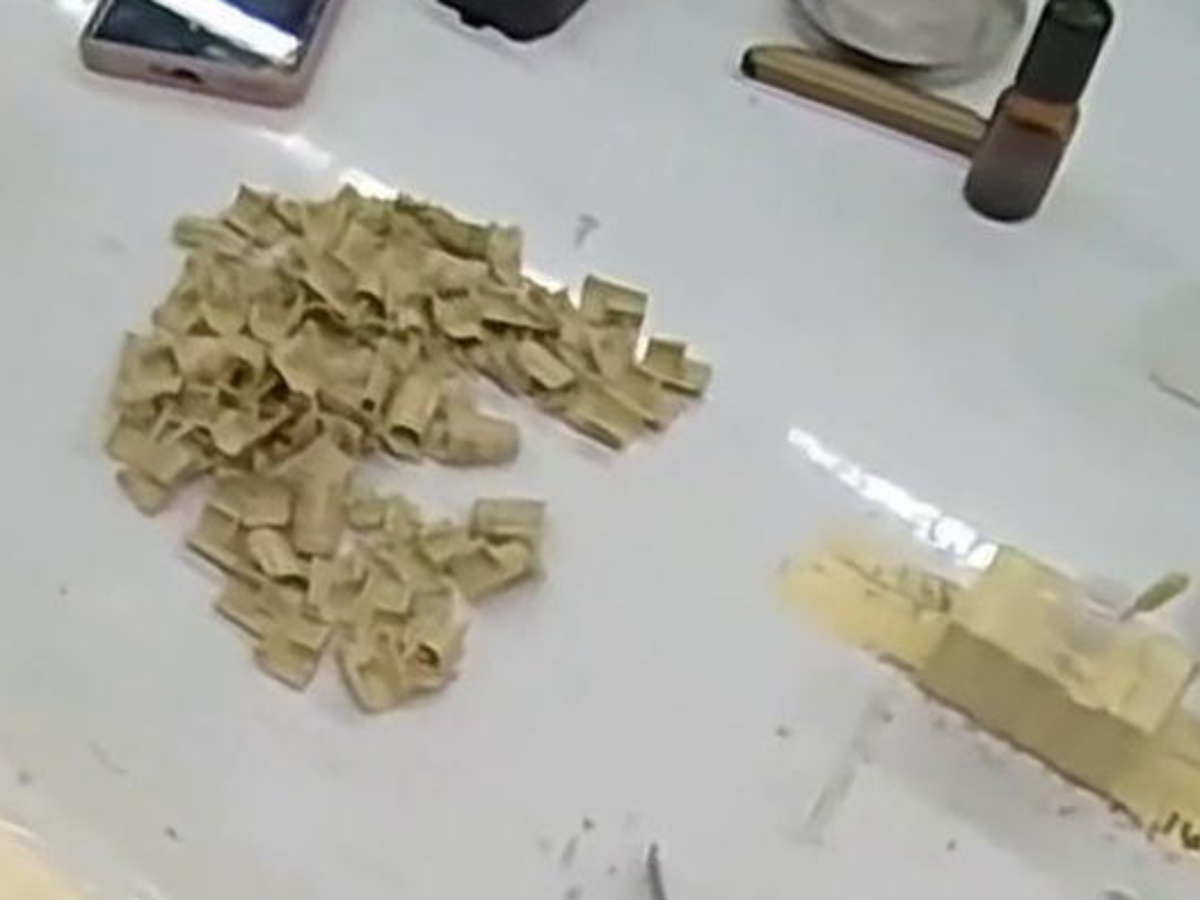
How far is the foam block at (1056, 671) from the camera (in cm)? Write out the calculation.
Edges: (954, 603), (1166, 724)
Physical span ≈ 6.0 cm
Span in the image = √((1166 - 954)² + (724 - 603)²) = 244 px
Focal length ≈ 1710 px
Distance = focal length × physical span / span in the image = 1710 × 6.0 / 244 = 42.0 cm
